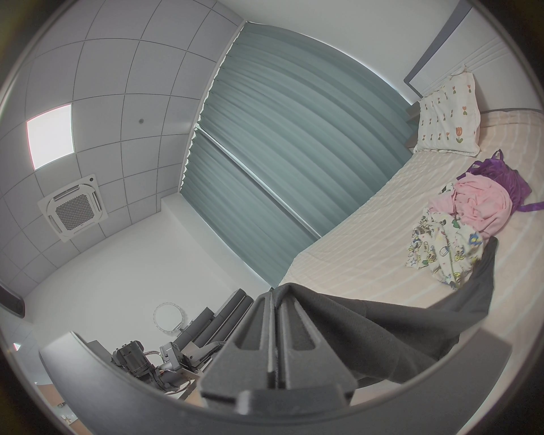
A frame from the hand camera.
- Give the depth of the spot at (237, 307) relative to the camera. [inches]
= 86.0
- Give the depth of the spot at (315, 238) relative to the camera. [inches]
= 73.9
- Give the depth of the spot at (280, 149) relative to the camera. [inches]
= 64.3
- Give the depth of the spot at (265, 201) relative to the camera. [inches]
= 79.6
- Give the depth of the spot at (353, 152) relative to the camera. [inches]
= 51.4
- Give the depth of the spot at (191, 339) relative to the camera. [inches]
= 60.8
